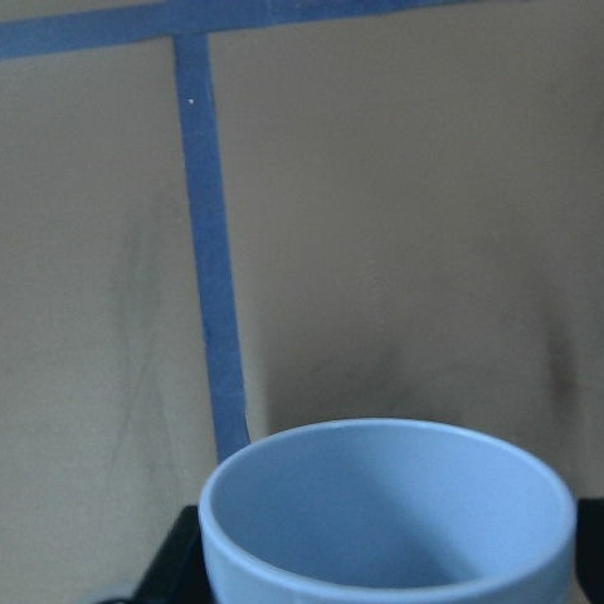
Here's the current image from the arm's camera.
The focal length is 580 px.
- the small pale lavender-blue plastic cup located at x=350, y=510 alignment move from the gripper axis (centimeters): 1.1 left; 0.6 up
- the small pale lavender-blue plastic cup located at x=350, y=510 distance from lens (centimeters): 15.0
